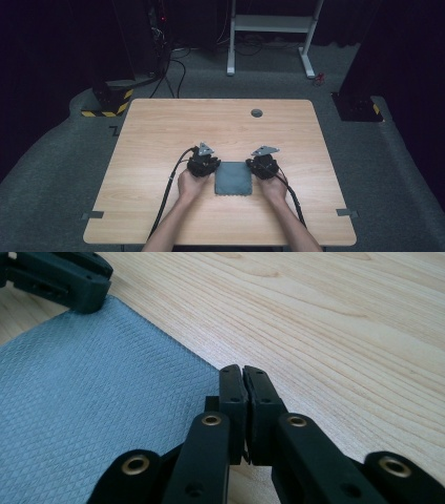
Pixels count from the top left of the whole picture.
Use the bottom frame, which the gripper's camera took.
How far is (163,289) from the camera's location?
6.12 inches

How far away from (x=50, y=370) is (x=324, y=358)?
150 millimetres

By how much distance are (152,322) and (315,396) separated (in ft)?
0.338

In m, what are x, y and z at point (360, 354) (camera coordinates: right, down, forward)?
(0.080, -0.013, 0.131)

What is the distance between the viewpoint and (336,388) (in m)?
0.120

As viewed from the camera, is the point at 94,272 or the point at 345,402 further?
the point at 94,272

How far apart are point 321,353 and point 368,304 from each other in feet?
0.188

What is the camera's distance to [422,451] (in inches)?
4.09

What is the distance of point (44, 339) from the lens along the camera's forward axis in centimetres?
12.9

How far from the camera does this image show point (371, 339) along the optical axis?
136 mm

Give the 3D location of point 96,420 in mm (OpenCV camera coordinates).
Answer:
(-55, 19, 100)

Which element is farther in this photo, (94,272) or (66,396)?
(94,272)

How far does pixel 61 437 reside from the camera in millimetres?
104

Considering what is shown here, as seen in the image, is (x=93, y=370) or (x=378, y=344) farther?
(x=378, y=344)

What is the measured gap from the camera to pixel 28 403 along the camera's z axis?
0.112m

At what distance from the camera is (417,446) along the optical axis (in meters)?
0.105
